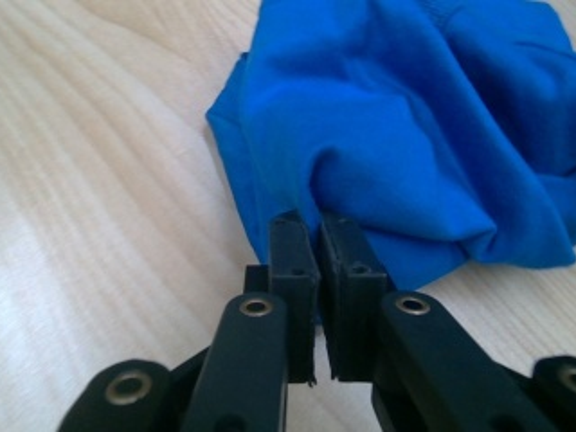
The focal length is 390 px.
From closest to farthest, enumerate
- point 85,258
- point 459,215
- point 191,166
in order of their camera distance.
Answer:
point 459,215, point 85,258, point 191,166

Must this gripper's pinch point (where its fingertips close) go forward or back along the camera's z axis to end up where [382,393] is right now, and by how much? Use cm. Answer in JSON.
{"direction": "back", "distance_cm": 4.1}

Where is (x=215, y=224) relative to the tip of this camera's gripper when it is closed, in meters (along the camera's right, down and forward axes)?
(-0.030, -0.004, 0.024)

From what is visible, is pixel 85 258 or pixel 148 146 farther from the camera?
pixel 148 146

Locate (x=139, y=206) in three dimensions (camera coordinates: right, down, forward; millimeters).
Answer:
(-52, -3, 135)

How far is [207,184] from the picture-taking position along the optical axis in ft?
0.467

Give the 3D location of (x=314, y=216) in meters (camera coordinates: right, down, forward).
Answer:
(0.006, 0.000, 0.098)

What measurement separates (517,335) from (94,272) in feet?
0.475

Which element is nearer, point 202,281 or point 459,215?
point 459,215

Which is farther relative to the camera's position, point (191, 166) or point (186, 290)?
point (191, 166)

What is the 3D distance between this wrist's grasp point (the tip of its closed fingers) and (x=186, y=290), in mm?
43

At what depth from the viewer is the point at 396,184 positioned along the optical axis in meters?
0.096

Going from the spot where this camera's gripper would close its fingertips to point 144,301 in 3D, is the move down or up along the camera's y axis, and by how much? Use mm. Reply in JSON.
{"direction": "down", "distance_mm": 20}

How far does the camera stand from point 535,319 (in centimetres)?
14.3

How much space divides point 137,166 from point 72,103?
3.9 centimetres

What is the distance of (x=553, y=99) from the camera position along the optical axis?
0.120 m

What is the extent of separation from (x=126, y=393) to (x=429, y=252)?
8.7 centimetres

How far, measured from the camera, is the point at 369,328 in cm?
7.6

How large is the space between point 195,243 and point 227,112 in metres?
0.053

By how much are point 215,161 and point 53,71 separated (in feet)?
0.253

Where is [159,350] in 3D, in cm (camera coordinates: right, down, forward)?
(-3.9, 4.0, 11.5)

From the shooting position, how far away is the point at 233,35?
0.179 m

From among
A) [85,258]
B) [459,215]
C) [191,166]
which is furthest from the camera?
[191,166]

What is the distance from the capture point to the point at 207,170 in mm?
145

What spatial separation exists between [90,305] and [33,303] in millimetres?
17

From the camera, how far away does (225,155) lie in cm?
14.1

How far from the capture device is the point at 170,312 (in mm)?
121
